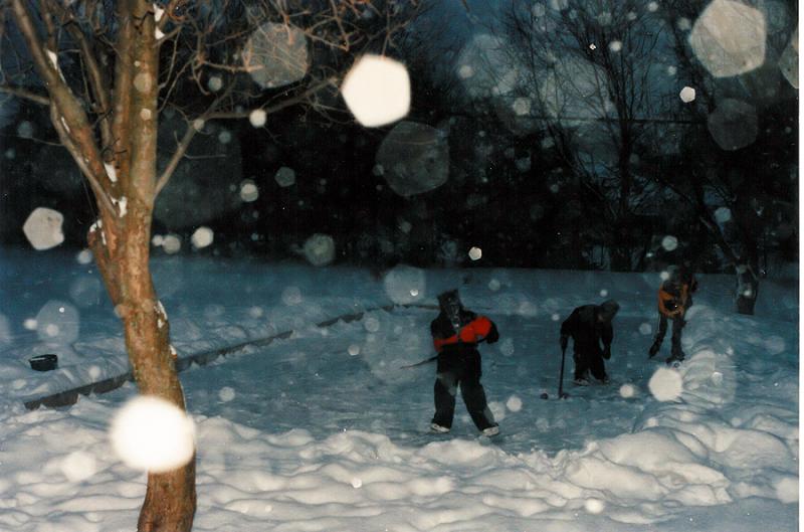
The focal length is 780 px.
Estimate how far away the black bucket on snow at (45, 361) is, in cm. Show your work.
Opposite edges: (29, 365), (58, 360)
Real size ≈ 37.8 cm
Size in the image = √((58 - 29)² + (365 - 360)²) = 29 px
Distance from the camera = focal length · real size / size in the image = 780 · 37.8 / 29 = 1016.7 cm
